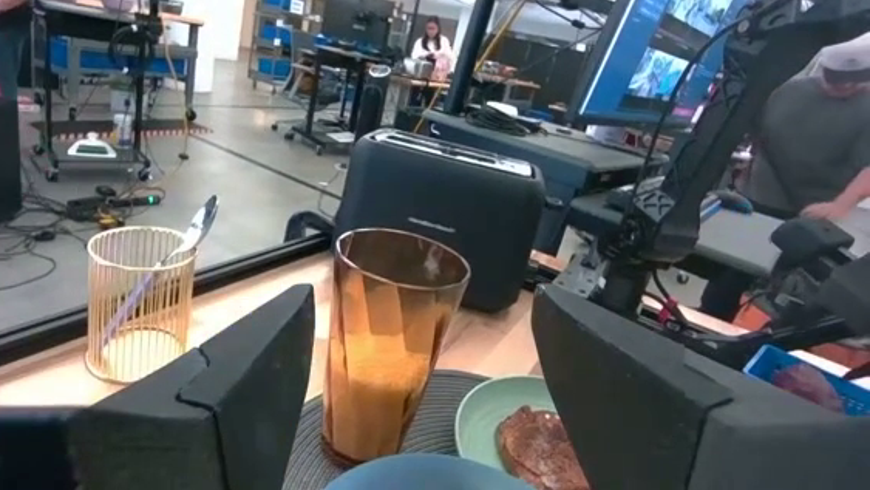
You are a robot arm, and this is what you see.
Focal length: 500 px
Check whether the end effector's approach axis comes within 2 inches of the tumbler at 418,289. Return a boolean.
Answer: False
What's the fingertip-to-target distance if the target is the pale-green plate at 504,393? (in inches) Round it. Just the number.
Answer: 14
Forward distance along the tool axis, fingertips to the tumbler at 418,289? (in inches) Round it. Just the number.
Answer: 6
